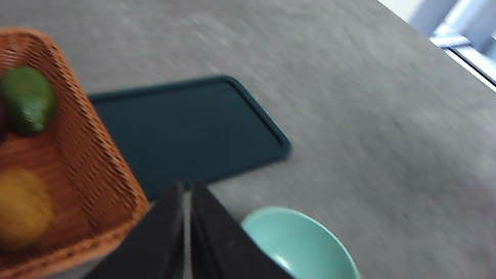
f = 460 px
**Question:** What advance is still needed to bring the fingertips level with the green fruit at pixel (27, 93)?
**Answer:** Around 32.6 centimetres to go.

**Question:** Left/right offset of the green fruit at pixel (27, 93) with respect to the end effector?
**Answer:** That's 16.1 centimetres to the left.

